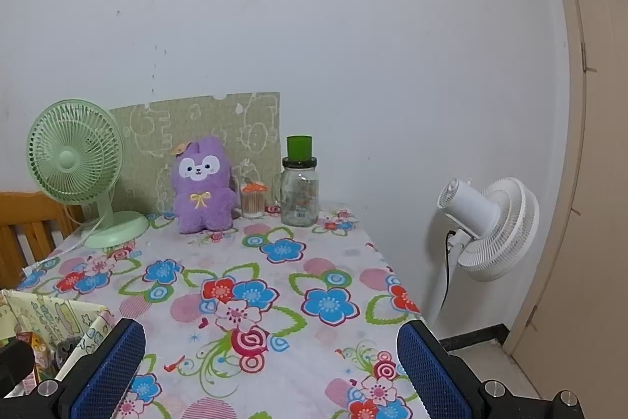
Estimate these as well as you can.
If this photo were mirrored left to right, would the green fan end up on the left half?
No

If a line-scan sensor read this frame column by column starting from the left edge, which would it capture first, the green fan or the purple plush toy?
The green fan

